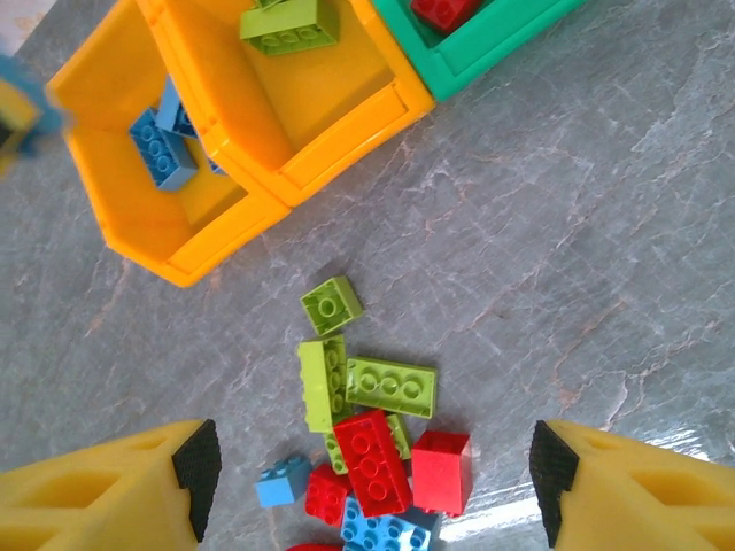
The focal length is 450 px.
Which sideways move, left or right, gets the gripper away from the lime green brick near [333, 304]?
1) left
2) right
2

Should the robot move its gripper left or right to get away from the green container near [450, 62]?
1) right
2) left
2

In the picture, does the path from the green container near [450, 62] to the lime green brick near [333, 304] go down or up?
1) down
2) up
1

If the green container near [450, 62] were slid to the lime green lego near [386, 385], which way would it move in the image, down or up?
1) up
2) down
2

